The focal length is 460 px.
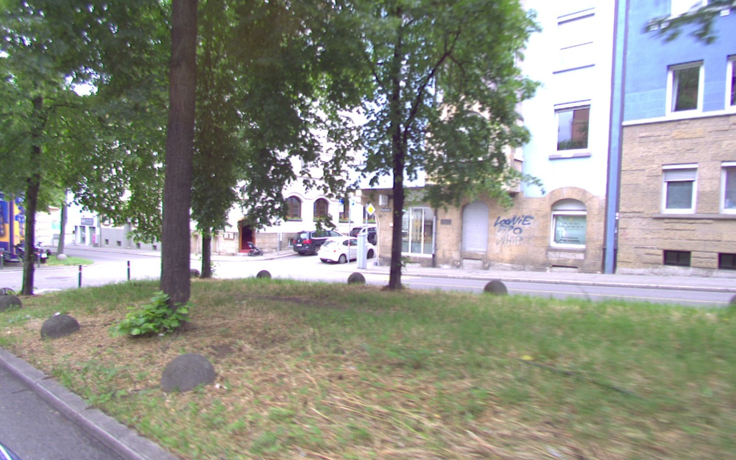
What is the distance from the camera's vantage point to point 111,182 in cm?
1205

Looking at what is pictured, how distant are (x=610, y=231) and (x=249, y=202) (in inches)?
534

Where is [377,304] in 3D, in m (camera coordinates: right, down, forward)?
(0.16, 1.27, 7.88)

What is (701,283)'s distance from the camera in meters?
13.0

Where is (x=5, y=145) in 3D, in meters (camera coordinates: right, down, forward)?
(-8.22, -1.85, 10.51)

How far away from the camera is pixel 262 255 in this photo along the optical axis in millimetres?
32559

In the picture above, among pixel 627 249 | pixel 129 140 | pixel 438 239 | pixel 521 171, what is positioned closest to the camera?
pixel 521 171

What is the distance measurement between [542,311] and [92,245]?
58035 millimetres

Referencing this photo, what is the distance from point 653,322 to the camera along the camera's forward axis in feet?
18.0

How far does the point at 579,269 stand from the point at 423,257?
7.31 meters

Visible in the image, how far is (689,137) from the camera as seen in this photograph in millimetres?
14771

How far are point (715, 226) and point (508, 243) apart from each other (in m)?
6.92

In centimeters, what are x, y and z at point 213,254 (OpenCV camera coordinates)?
(-1179, 182, 3493)

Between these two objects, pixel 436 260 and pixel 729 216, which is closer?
pixel 729 216

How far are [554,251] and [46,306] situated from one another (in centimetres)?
1607

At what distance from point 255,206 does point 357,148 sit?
127 inches

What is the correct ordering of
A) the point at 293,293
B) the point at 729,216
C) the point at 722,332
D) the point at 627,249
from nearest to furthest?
the point at 722,332 < the point at 293,293 < the point at 729,216 < the point at 627,249

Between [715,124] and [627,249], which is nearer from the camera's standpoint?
[715,124]

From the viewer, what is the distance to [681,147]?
14.9 m

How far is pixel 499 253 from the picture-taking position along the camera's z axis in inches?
752

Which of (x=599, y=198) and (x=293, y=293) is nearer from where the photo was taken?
(x=293, y=293)

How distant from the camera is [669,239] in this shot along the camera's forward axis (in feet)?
49.3

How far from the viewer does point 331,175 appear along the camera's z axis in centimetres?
1019
